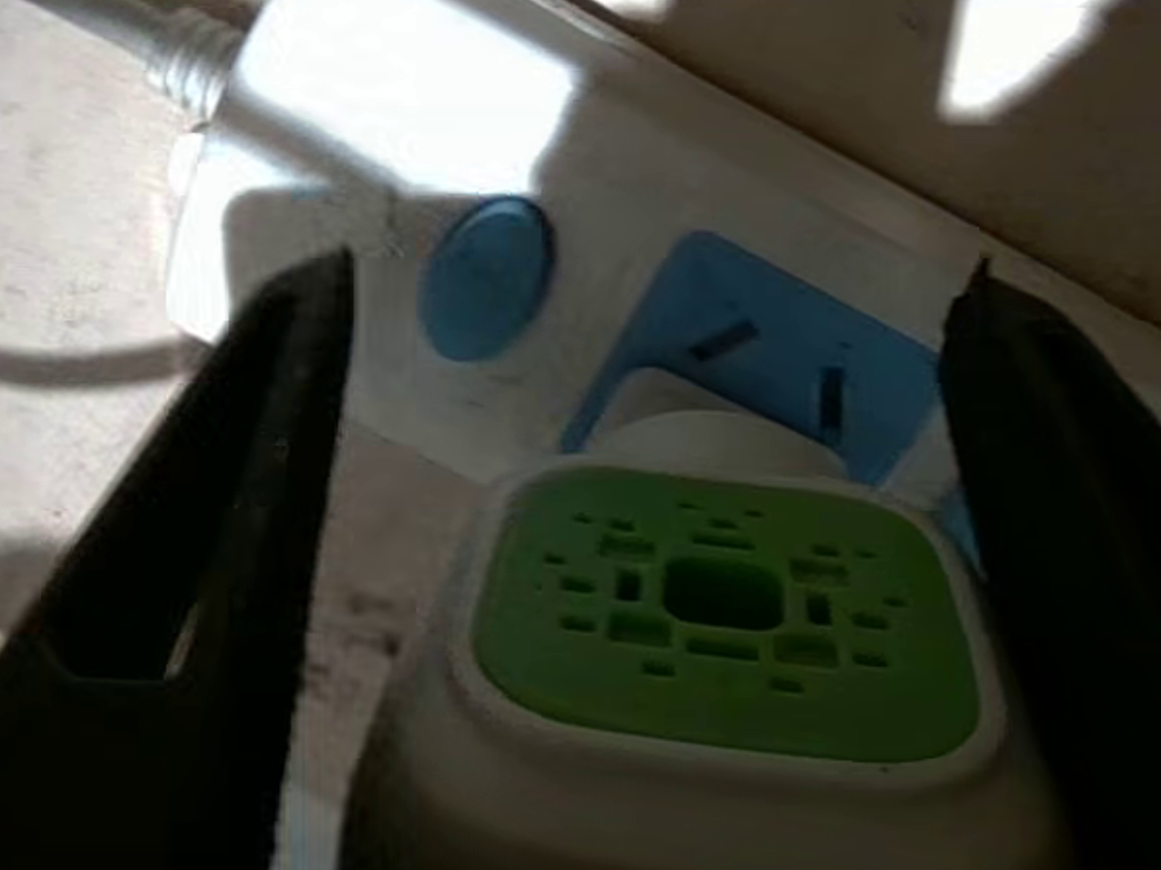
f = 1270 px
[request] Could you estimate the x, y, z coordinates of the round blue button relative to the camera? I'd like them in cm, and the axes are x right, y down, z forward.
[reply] (-0.7, -0.8, 14.5)
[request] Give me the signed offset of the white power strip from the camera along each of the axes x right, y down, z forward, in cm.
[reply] (-1.2, -2.9, 14.0)
